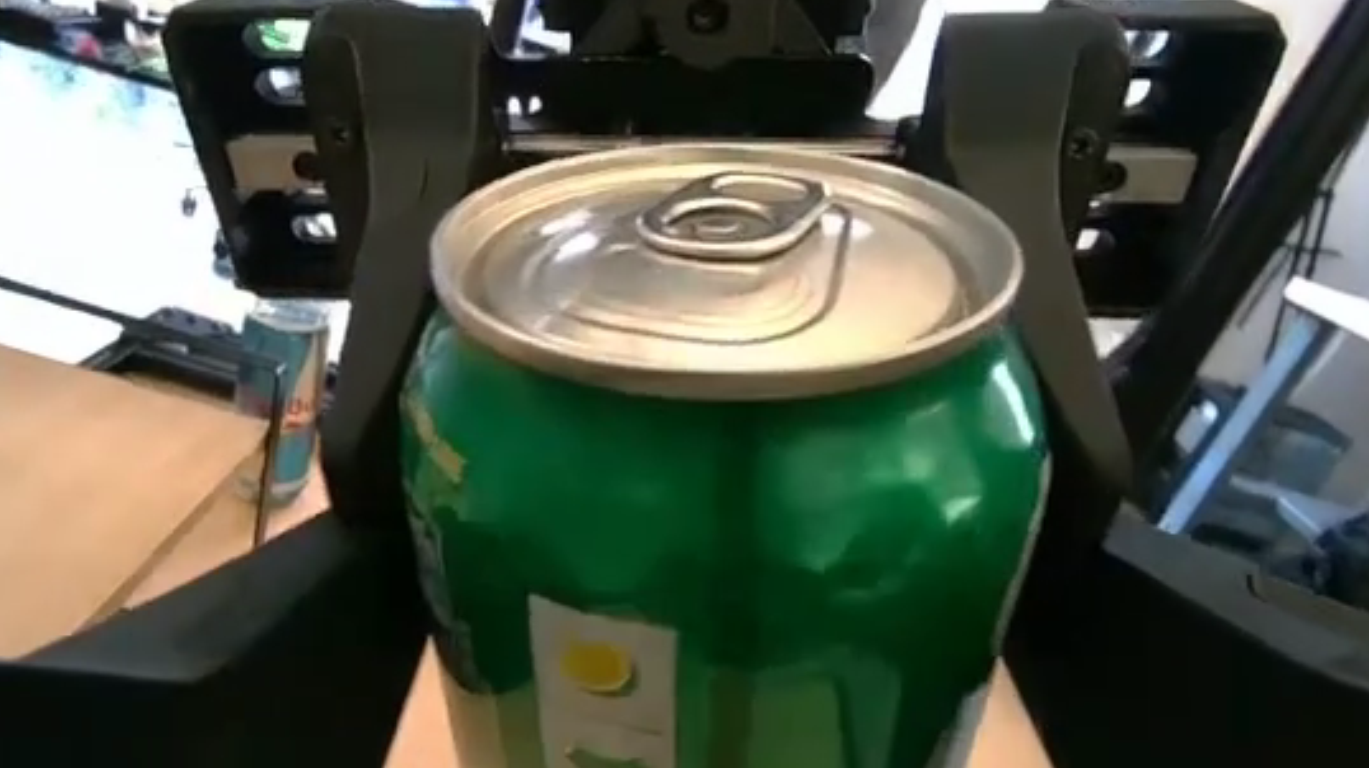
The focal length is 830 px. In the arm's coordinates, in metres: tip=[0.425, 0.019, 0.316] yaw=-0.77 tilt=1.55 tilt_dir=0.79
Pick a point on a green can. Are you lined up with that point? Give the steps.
Green can: pixel (726, 466)
Where the gripper would land if it went straight down: (704, 492)
Error right in the picture: about -0.010 m (as if seen from straight overhead; perspective puts the point's pixel right of the landing spot)
Error up in the picture: about -0.037 m (as if seen from straight overhead; perspective puts the point's pixel above the landing spot)
Picture right, in the arm's axes = (cos(yaw), sin(yaw)) = (cos(-0.77), sin(-0.77)) = (0.718, -0.696)
Picture up, in the arm's axes = (-sin(yaw), cos(yaw)) = (0.696, 0.718)
Move = error right * picture right + error up * picture up = -0.010 * (0.718, -0.696) + (-0.037) * (0.696, 0.718) = (-0.033, -0.020) m
New position = tip + move = (0.425, 0.019) + (-0.033, -0.020) = (0.392, -0.001) m
Distance to move = sqrt((-0.033)^2 + (-0.020)^2) = 0.039 m
Lined up (within 0.02 m)? 0.039 >= 0.02, so no
